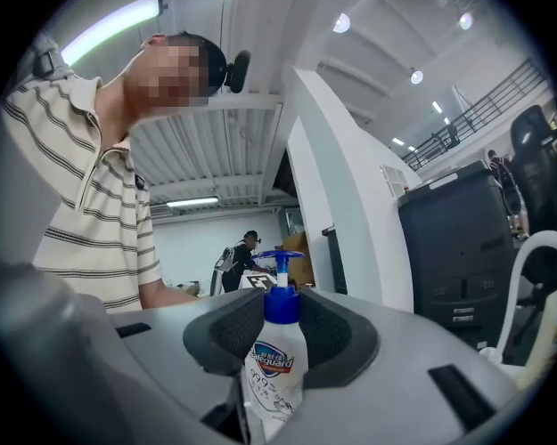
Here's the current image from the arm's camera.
Estimate the distance between the camera and point 312,314. Answer: 8.4 centimeters
Length of the straight line joining point 312,314 and point 312,134? Answer: 89.5 centimeters
Is point 254,179 or is point 312,134 the farther one from the camera? Answer: point 254,179
